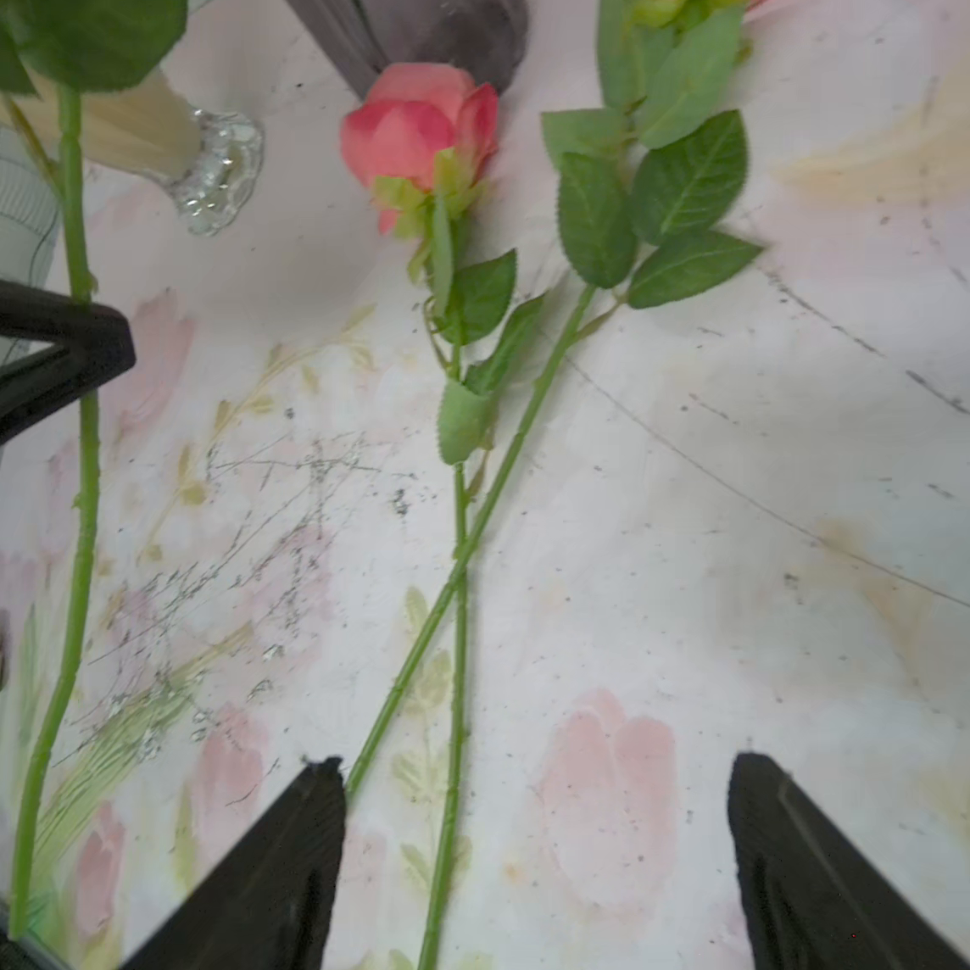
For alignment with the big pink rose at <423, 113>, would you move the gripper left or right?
left
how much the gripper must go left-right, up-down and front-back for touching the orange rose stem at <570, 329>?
right 1 cm, up 3 cm and forward 18 cm
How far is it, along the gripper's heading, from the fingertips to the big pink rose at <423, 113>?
roughly 23 cm
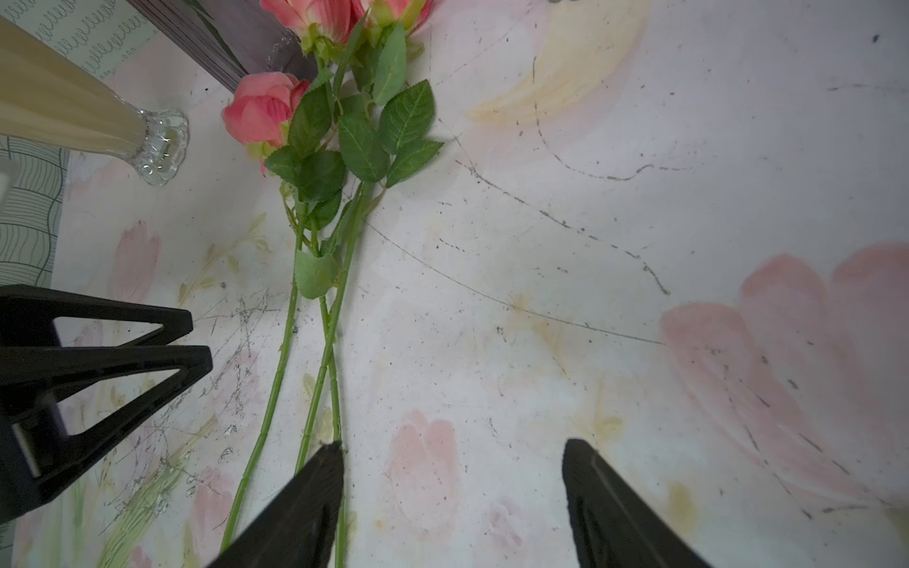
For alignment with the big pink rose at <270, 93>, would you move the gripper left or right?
left
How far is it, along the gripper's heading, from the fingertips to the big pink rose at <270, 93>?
roughly 22 cm
